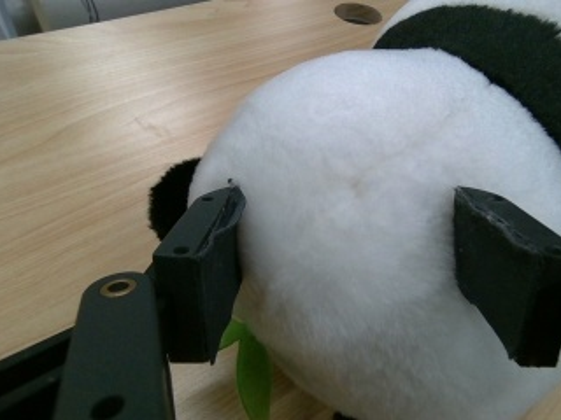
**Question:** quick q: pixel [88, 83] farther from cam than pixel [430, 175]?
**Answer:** yes

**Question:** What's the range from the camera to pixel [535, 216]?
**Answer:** Around 88mm.

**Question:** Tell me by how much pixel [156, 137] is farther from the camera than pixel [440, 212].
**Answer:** 156mm farther.

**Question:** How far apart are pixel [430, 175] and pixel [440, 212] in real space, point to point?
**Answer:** Somewhere around 9mm.

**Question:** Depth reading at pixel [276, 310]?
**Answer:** About 96mm.

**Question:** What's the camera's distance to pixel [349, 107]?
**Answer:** Close to 93mm.

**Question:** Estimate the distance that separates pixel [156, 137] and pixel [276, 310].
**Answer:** Roughly 181mm.

